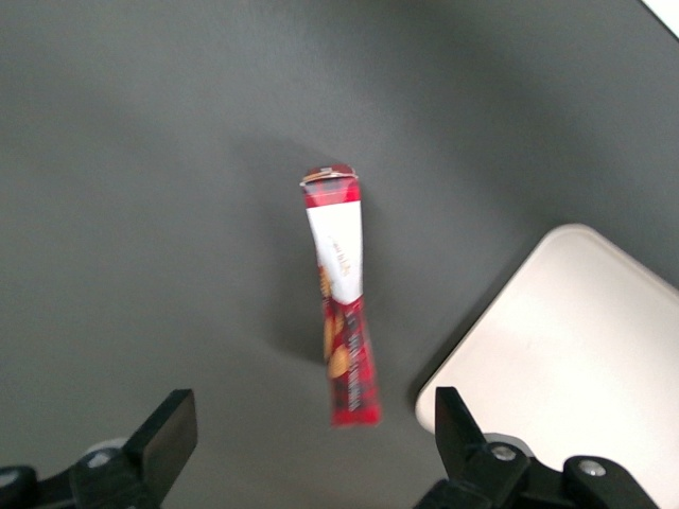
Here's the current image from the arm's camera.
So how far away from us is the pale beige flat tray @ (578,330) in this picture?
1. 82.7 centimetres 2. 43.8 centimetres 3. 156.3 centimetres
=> 2. 43.8 centimetres
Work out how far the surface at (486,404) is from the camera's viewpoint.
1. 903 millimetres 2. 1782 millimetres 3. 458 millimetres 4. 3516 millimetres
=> 3. 458 millimetres
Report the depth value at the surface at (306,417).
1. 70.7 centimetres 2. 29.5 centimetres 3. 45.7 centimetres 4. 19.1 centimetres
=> 3. 45.7 centimetres
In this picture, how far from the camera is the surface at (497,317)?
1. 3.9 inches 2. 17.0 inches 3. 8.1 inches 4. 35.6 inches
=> 2. 17.0 inches
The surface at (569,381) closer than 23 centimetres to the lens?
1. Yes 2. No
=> 2. No
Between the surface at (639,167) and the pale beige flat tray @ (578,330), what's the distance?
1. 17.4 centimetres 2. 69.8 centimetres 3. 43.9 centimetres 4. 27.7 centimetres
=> 1. 17.4 centimetres
